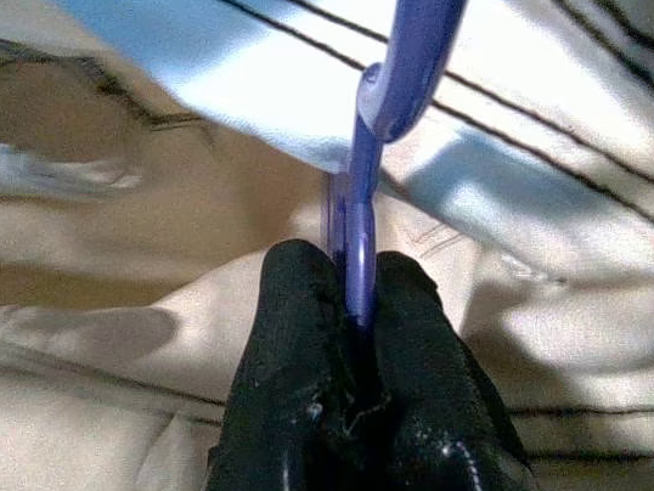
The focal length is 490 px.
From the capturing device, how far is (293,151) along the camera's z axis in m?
0.100

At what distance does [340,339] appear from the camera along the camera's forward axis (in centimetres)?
6.9

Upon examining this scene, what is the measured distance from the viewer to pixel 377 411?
63 millimetres

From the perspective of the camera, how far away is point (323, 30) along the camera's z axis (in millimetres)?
93

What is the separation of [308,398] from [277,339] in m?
0.011

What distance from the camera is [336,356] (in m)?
0.065

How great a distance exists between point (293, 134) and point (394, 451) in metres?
0.061

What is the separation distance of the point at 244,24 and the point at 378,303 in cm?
6.0

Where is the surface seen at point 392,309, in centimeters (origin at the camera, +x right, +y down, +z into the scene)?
(1.0, 1.0, 7.6)

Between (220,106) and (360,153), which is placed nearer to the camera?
(360,153)

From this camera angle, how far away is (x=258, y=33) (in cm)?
9.5

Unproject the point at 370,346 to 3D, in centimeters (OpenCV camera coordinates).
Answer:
(0.6, 1.5, 7.4)

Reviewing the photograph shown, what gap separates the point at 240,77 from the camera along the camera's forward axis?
9.8 centimetres

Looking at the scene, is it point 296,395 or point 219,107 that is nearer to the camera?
point 296,395

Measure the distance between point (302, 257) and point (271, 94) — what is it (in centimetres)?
3.6

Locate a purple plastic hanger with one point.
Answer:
(364, 182)

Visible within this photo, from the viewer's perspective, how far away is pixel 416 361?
67 millimetres
